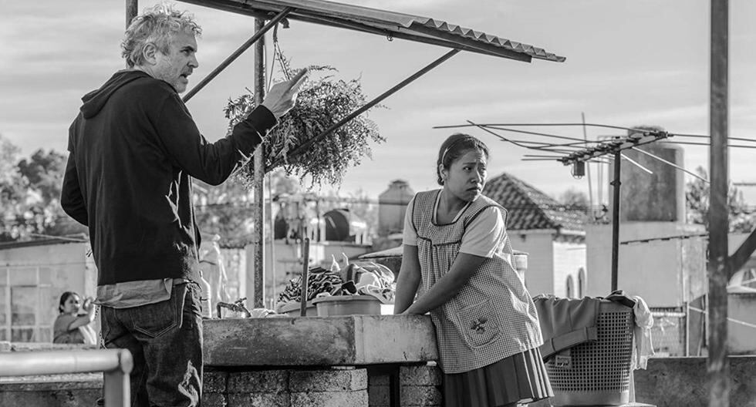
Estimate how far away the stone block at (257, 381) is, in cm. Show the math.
Endpoints: (227, 382), (288, 381)
Actual size ≈ 26.1 cm
Size in the image = sqrt((288 - 227)^2 + (382 - 381)^2) = 61 px
Focal length ≈ 1220 px
Depth = focal length * actual size / size in the image = 1220 * 26.1 / 61 = 522.0 cm
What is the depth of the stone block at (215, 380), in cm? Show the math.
Endpoints: (203, 381), (226, 381)
Actual size ≈ 10.1 cm
Size in the image = 226 - 203 = 23 px
Depth = focal length * actual size / size in the image = 1220 * 10.1 / 23 = 535.7 cm
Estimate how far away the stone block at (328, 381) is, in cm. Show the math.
Endpoints: (288, 381), (367, 378)
Actual size ≈ 33.4 cm
Size in the image = sqrt((367 - 288)^2 + (381 - 378)^2) = 79 px
Depth = focal length * actual size / size in the image = 1220 * 33.4 / 79 = 515.8 cm
